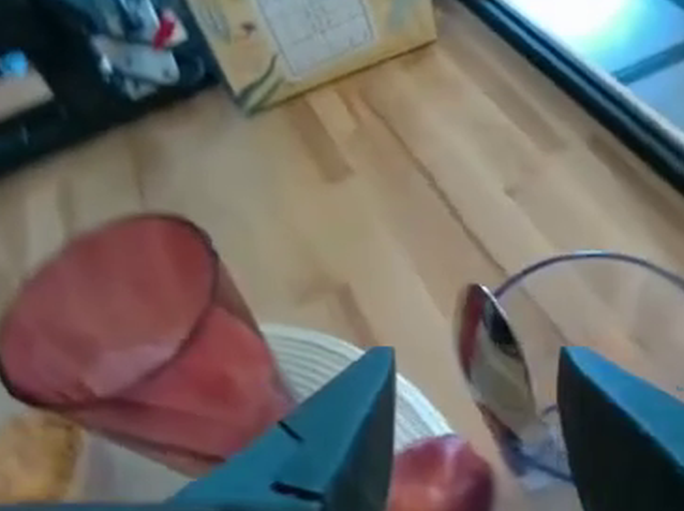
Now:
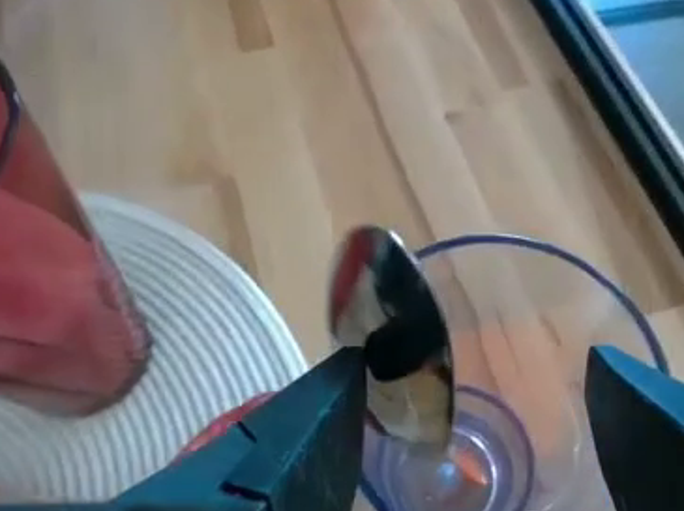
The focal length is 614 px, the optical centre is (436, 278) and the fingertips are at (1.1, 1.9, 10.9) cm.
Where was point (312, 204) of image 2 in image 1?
[415, 291]
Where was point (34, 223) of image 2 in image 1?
[237, 336]
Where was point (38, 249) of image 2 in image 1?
[239, 354]
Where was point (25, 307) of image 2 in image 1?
[230, 403]
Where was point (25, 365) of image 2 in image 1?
[230, 447]
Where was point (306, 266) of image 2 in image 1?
[421, 340]
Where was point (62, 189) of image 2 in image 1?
[246, 310]
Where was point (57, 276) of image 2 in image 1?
[248, 376]
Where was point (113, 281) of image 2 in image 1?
[282, 376]
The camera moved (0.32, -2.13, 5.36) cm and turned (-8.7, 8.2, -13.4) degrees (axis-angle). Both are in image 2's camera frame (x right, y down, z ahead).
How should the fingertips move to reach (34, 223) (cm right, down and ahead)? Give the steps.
Match in image 1: (237, 336)
Lens distortion: small
Corrected for the turn = (237, 336) rotated by (8.7, -8.2, 13.4) degrees = (137, 182)
Disparity in x = 137 − 34 = 103 px
Pixels from centre = 137 − 436 = -299 px
Depth = (focal length × move right − pixels from centre × move ahead) ÷ disparity = (614 × 0.32 − (-299) × 5.36) ÷ 103 = (196.48 − (-1602.64)) ÷ 103 = 1799.12 ÷ 103 = 17.5 cm
Right of the camera = (x − centre x) × depth ÷ focal length = (34 − 436) × 17.5 ÷ 614 = -11.5 cm
Down from the camera = (y − centre y) × depth ÷ focal length = (223 − 278) × 17.5 ÷ 614 = -1.6 cm
Offset = (right, down, depth) − fingertips = (-11.5, -1.6, 17.5) − (1.1, 1.9, 10.9) = (-12.6, -3.5, 6.6) cm
Between the fingers? no
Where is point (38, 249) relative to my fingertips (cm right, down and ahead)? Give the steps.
Match in image 1: (239, 354)
Lens distortion: small
Corrected for the turn = (239, 354) rotated by (8.7, -8.2, 13.4) degrees = (136, 202)
Disparity in x = 136 − 38 = 98 px
Pixels from centre = 136 − 436 = -300 px
Depth = (focal length × move right − pixels from centre × move ahead) ÷ disparity = (614 × 0.32 − (-300) × 5.36) ÷ 98 = (196.48 − (-1608)) ÷ 98 = 1804.48 ÷ 98 = 18.4 cm
Right of the camera = (x − centre x) × depth ÷ focal length = (38 − 436) × 18.4 ÷ 614 = -11.9 cm
Down from the camera = (y − centre y) × depth ÷ focal length = (249 − 278) × 18.4 ÷ 614 = -0.9 cm
Offset = (right, down, depth) − fingertips = (-11.9, -0.9, 18.4) − (1.1, 1.9, 10.9) = (-13.0, -2.8, 7.5) cm
Between the fingers? no
